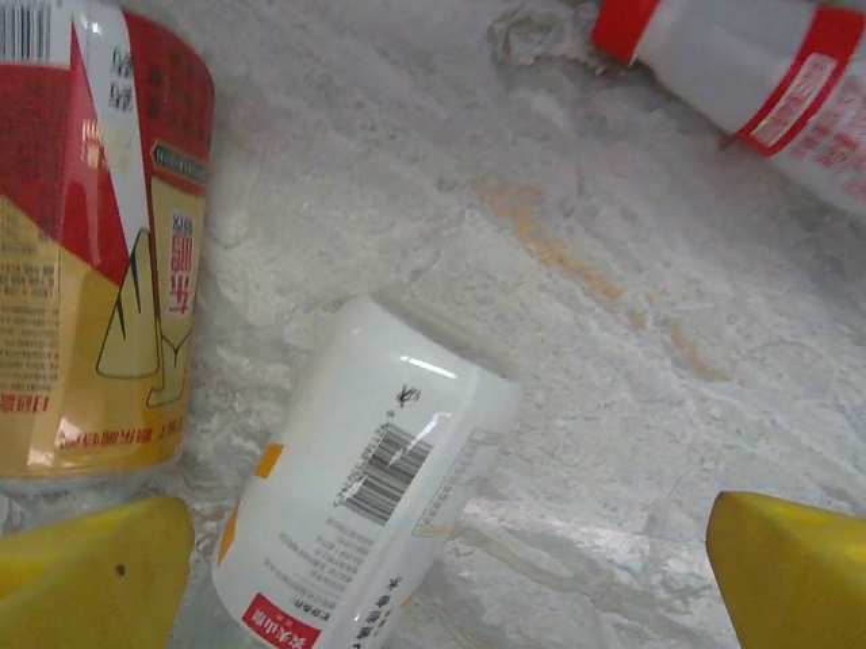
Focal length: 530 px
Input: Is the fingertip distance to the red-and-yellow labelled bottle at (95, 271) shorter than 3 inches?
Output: no
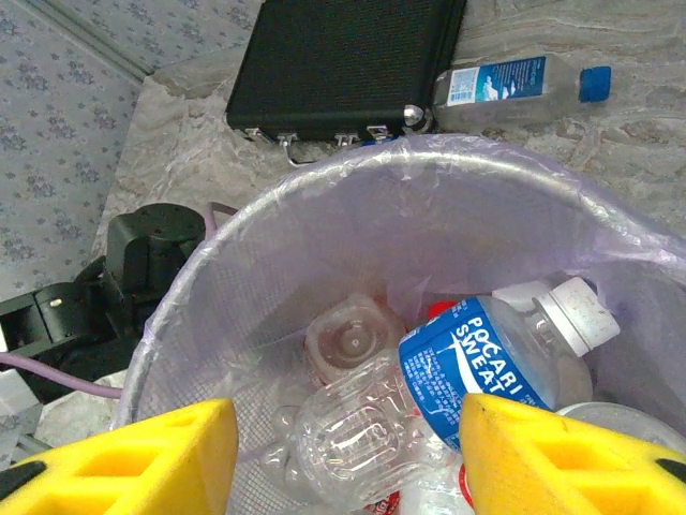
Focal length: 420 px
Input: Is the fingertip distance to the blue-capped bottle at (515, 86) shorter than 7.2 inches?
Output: no
